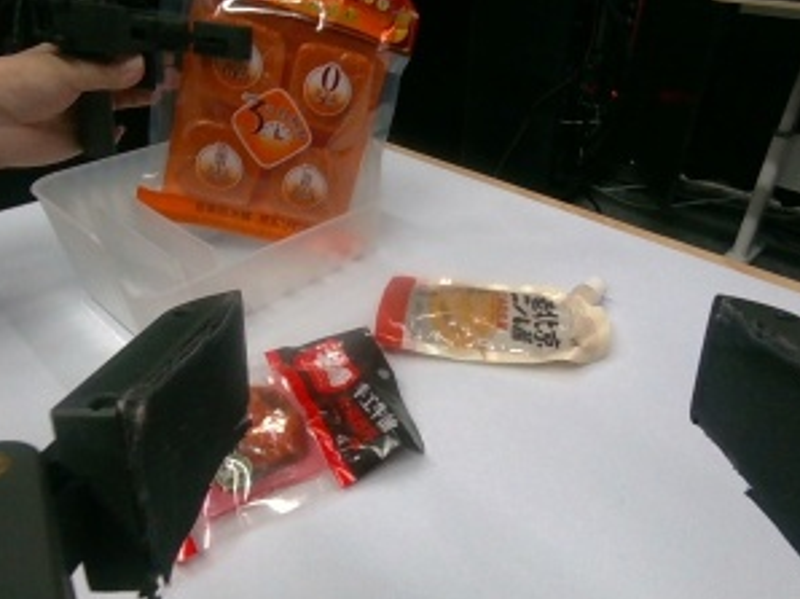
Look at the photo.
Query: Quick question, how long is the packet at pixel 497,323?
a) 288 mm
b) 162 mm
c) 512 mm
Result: b
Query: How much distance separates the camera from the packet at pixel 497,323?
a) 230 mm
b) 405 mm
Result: b
